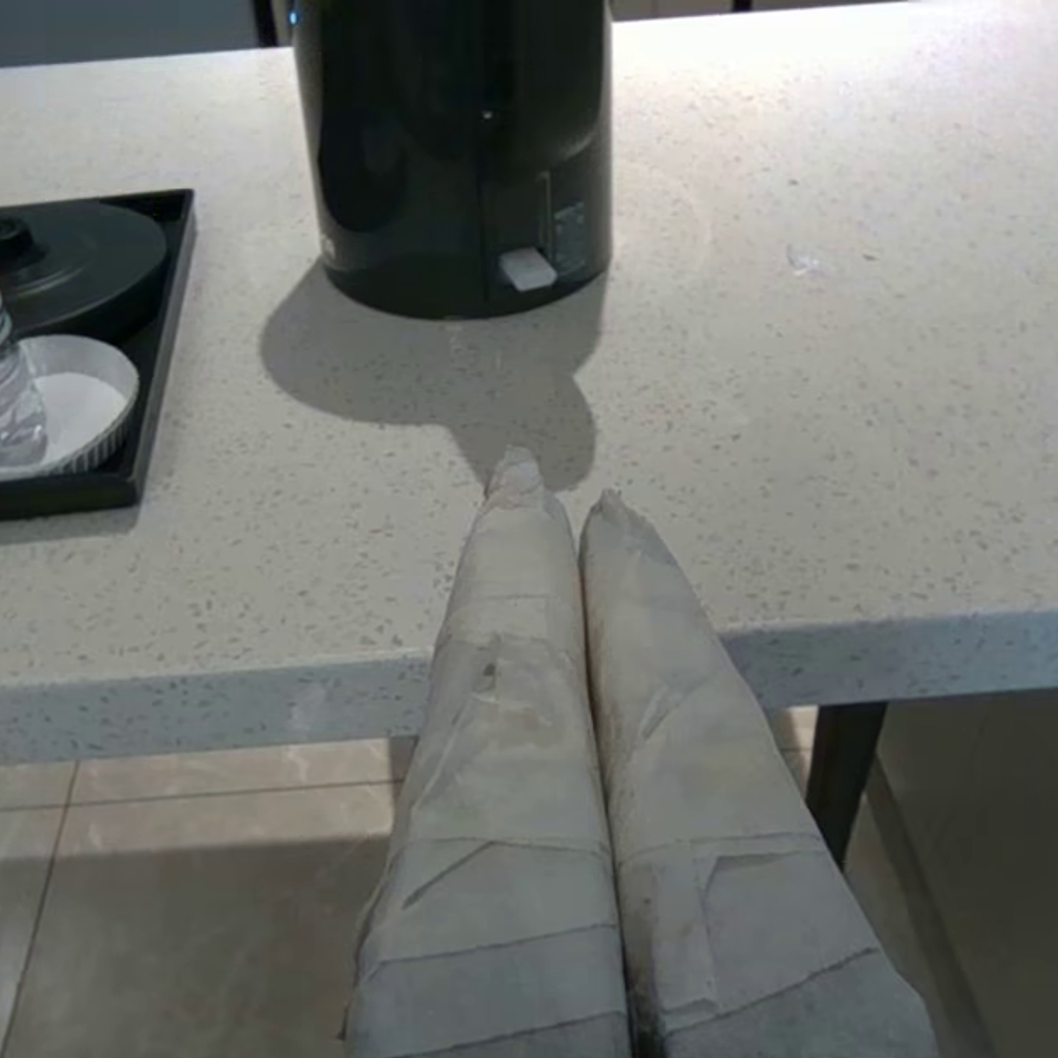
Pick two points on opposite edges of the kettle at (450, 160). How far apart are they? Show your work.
True size ≈ 11.4 cm
Endpoints: (310, 160), (610, 160)
Apparent size = 610 - 310 = 300 px
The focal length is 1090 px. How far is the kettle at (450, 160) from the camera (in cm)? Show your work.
Depth = focal length × true size / apparent size = 1090 × 11.4 / 300 = 41.4 cm
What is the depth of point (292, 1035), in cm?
112.9
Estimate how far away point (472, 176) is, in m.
0.394
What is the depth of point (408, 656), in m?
0.294
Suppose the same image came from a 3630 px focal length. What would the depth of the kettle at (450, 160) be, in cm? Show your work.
Depth = focal length × true size / apparent size = 3630 × 11.4 / 300 = 137.9 cm
